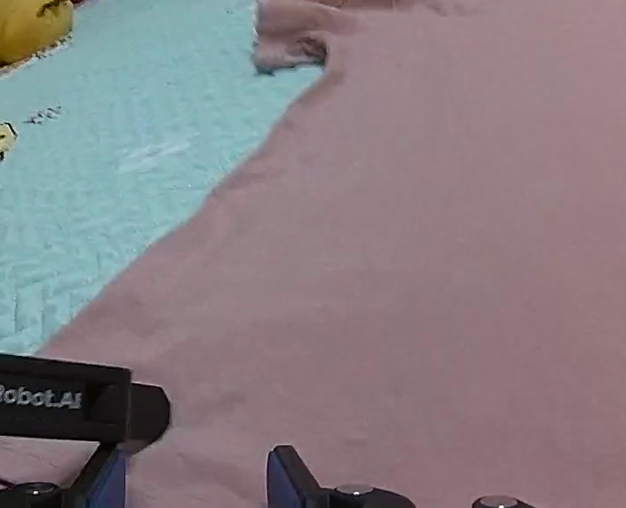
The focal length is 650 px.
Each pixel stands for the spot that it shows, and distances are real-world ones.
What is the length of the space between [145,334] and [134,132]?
0.829 feet

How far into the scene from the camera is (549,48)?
0.378m

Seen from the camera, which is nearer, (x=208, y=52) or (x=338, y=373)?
(x=338, y=373)

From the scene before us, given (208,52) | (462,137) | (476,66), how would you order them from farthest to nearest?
(208,52) → (476,66) → (462,137)

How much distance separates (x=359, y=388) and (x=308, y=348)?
0.095ft

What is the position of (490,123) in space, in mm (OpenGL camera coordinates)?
(91, 66, -321)

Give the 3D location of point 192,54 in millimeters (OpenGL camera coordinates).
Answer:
(-108, 188, -587)

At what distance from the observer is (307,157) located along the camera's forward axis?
1.127 ft

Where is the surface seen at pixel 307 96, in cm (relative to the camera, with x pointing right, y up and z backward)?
(-0.2, 9.9, -40.4)

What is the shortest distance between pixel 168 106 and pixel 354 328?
1.049ft

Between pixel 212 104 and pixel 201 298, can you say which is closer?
pixel 201 298

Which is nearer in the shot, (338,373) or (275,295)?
(338,373)

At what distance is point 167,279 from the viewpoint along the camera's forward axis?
0.285 meters

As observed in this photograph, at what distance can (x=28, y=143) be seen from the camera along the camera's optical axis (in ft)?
1.740

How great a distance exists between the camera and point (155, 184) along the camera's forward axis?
37.8 centimetres

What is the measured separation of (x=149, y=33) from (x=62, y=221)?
408mm

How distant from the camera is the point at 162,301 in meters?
0.272

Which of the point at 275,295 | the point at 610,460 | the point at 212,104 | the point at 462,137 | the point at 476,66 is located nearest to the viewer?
the point at 610,460

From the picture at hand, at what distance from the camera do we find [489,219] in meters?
0.259

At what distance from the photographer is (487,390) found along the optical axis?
19.1cm

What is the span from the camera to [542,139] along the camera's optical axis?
0.978ft

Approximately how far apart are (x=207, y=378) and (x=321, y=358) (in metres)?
0.041

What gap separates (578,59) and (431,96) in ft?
0.317
